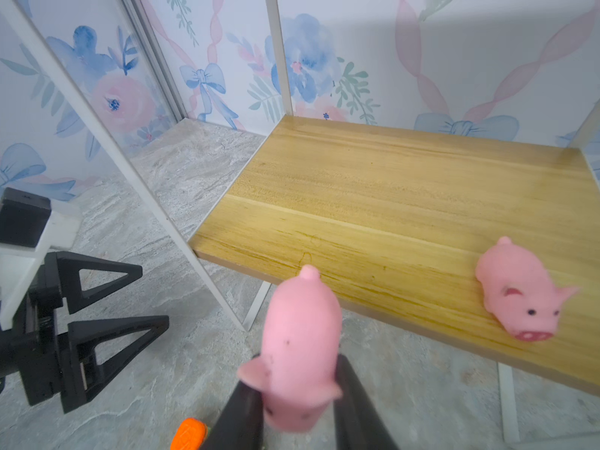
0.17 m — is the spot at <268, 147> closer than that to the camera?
Nope.

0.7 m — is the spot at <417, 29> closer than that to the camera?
Yep.

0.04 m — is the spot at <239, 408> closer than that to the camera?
Nope.

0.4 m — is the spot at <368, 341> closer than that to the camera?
Yep.

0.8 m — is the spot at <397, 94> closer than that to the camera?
Yep.

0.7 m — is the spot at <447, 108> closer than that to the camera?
Yep.

